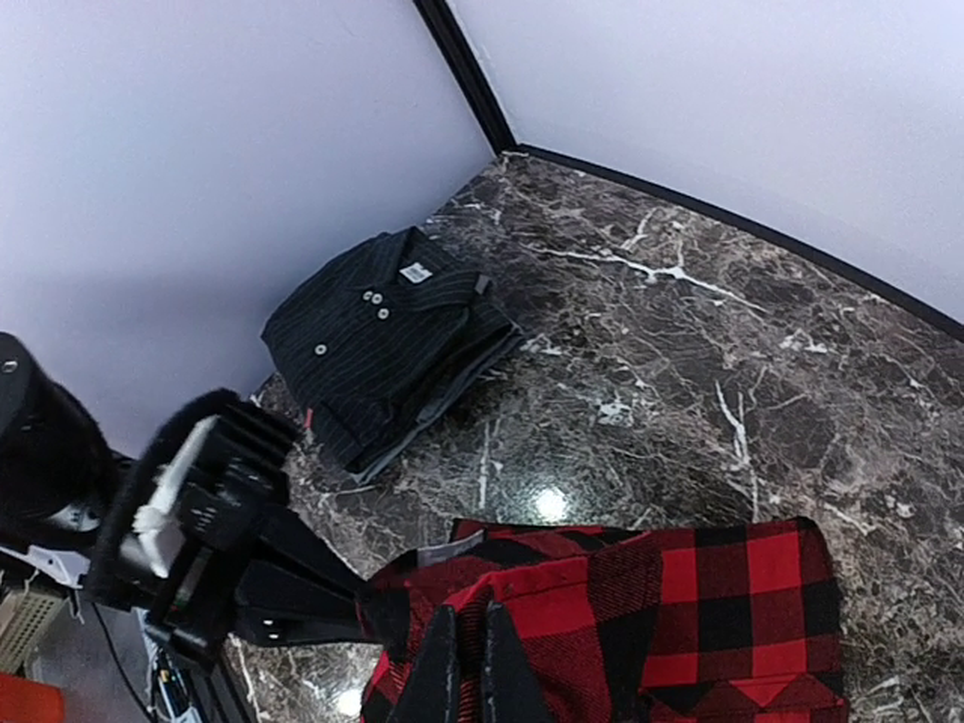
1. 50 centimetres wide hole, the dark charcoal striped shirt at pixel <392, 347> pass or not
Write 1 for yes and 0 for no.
1
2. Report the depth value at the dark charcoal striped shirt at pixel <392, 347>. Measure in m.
It's roughly 0.514 metres from the lens.
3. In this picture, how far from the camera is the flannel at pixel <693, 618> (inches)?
Roughly 12.1 inches.
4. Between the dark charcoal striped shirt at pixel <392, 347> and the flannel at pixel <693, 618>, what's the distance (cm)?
About 36.8 centimetres, straight-line.
